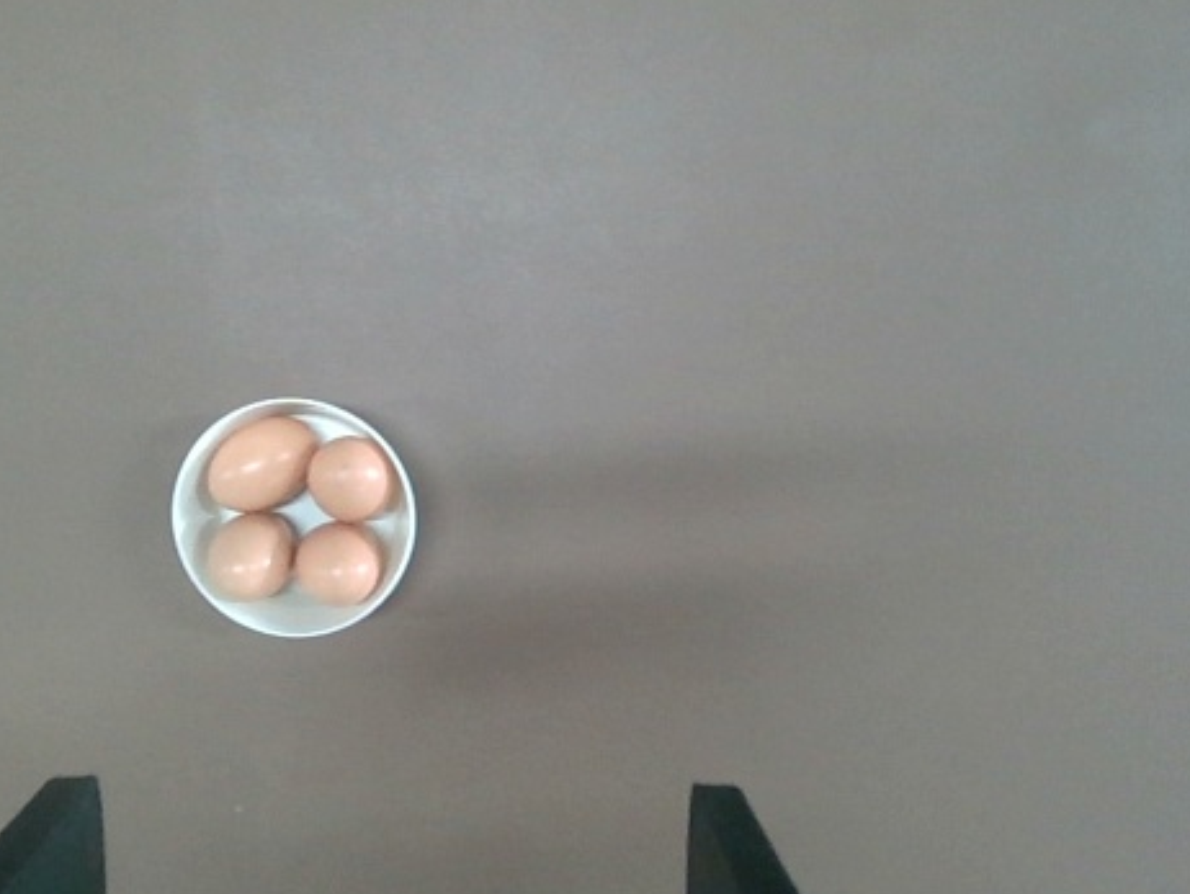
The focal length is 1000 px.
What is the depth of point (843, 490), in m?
0.523
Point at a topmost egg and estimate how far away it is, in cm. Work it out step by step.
Location: (256, 467)
Edges: (209, 492), (315, 439)
Apparent size = sqrt((315 - 209)**2 + (492 - 439)**2) = 119 px
True size ~ 5.8 cm
Distance from the camera = focal length * true size / apparent size = 1000 * 5.8 / 119 = 48.7 cm
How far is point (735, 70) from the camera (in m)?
0.497
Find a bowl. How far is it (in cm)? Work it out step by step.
Location: (292, 614)
Edges: (171, 519), (415, 519)
Apparent size = 415 - 171 = 244 px
True size ~ 12.1 cm
Distance from the camera = focal length * true size / apparent size = 1000 * 12.1 / 244 = 49.6 cm
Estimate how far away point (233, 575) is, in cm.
48.6
